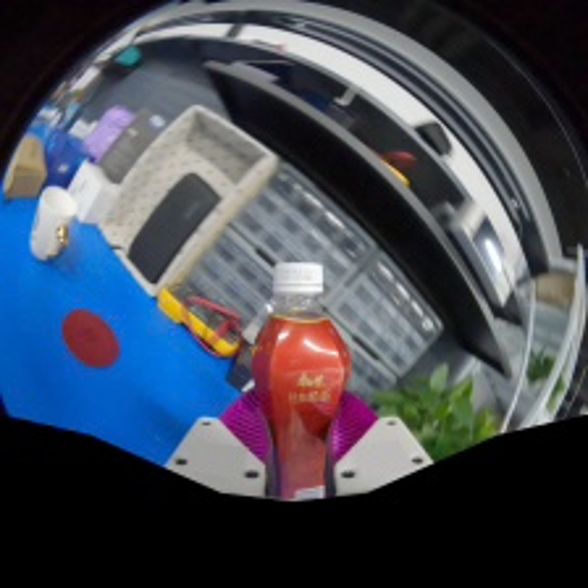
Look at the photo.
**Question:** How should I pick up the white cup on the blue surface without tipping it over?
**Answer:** Grip it gently around the sides or by its handle and keep it upright as you lift.

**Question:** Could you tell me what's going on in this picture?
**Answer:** A gripper with purple fingers holds a bottle of red drink with a white cap, in front of a cluttered blue work surface with a cup, a basket, clear drawers, a dark monitor-like panel and a leafy plant nearby.

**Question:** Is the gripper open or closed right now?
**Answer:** Closed around a bottle

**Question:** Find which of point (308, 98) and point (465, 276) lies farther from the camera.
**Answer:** Point (308, 98)

